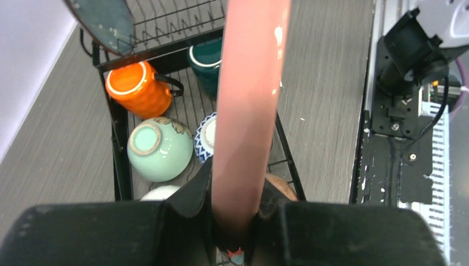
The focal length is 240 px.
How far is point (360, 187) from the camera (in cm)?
38.4
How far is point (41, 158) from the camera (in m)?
0.50
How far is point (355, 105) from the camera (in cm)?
43.1
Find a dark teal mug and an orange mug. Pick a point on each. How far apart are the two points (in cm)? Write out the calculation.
Dark teal mug: at (204, 52), depth ≈ 38.1 cm
Orange mug: at (137, 87), depth ≈ 38.0 cm
Gap across the image ≈ 12.0 cm
Depth gap = 38.1 - 38.0 = 0.1 cm
Total distance = sqrt(gap across the image^2 + depth gap^2) = sqrt(12.0^2 + 0.1^2) = 12.0 cm
